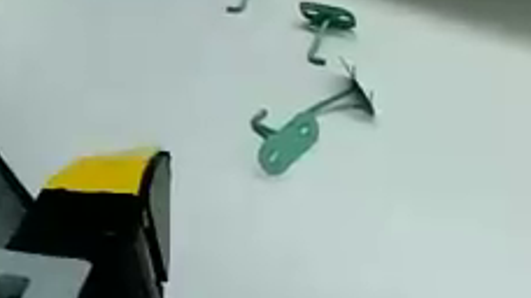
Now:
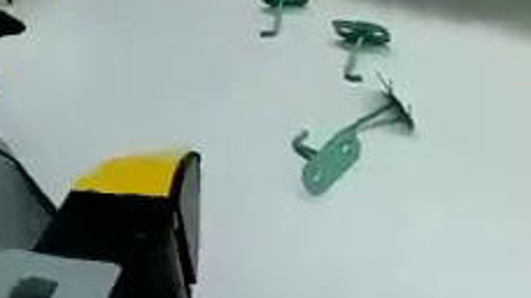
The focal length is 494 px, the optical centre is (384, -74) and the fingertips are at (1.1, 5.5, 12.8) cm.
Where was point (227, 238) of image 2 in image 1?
[187, 217]
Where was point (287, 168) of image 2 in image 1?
[244, 146]
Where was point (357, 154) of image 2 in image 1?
[316, 137]
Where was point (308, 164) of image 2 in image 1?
[265, 143]
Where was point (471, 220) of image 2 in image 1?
[429, 212]
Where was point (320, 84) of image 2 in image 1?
[283, 65]
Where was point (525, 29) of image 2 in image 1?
[491, 27]
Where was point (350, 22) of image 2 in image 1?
[317, 4]
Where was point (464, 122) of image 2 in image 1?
[429, 114]
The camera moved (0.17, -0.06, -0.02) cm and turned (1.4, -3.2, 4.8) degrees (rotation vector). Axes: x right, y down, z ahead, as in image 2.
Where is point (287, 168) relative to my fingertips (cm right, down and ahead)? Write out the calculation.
Match in image 1: (244, 146)
Lens distortion: too large to triangulate
Estimated depth ≈ 27.0 cm
Right of the camera ≈ -5.9 cm
Down from the camera ≈ 14.7 cm
From the fingertips = (right, down, depth) - fingertips = (-5.9, 14.7, 27.0) - (1.1, 5.5, 12.8) = (-7.0, 9.2, 14.2) cm
Would closing now pinch that exact spot? no
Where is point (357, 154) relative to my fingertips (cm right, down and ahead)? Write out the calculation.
Match in image 1: (316, 137)
Lens distortion: too large to triangulate
Estimated depth ≈ 27.3 cm
Right of the camera ≈ -1.6 cm
Down from the camera ≈ 13.6 cm
From the fingertips = (right, down, depth) - fingertips = (-1.6, 13.6, 27.3) - (1.1, 5.5, 12.8) = (-2.7, 8.1, 14.5) cm
Would closing now pinch that exact spot? no
